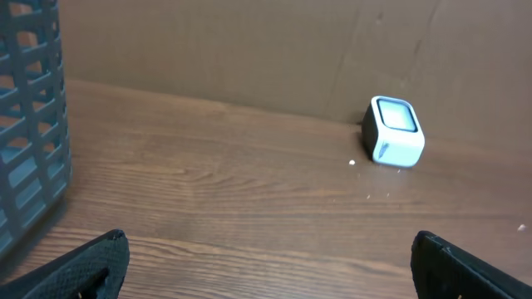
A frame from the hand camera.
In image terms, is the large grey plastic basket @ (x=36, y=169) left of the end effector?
yep
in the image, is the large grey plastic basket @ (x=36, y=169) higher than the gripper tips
yep
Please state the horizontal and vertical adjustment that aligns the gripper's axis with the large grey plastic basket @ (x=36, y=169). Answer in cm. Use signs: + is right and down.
[-18.9, 3.9]
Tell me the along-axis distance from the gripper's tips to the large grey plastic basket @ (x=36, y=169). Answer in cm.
11.9
